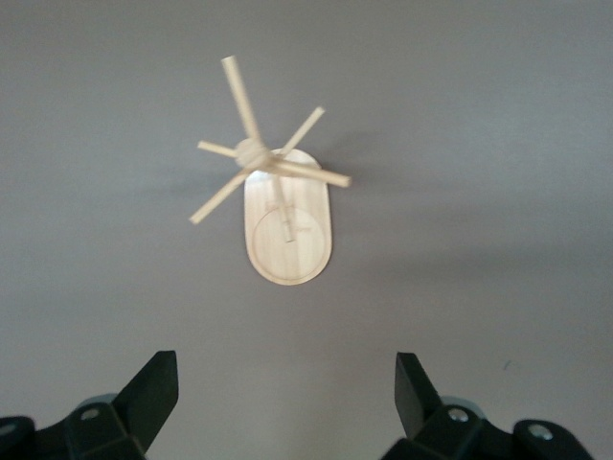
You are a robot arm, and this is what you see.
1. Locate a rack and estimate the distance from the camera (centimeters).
(x=285, y=216), 58.6 cm
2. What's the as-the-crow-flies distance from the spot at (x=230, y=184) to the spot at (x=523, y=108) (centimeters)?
48.5
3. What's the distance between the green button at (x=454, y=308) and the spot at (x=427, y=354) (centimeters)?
can't see any green button
